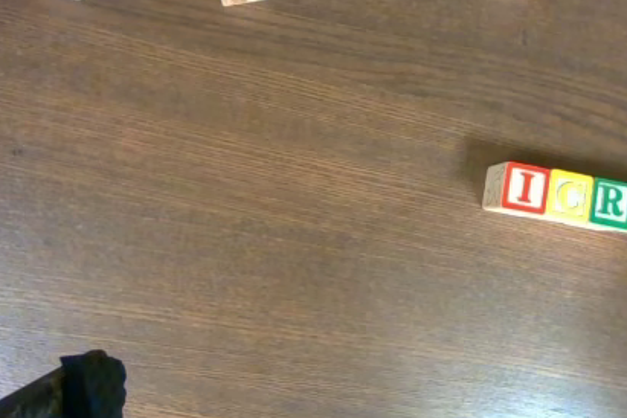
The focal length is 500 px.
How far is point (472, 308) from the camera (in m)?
0.331
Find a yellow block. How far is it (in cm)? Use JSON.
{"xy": [571, 185], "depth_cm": 31.5}
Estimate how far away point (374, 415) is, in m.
0.317
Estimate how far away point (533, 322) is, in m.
0.337
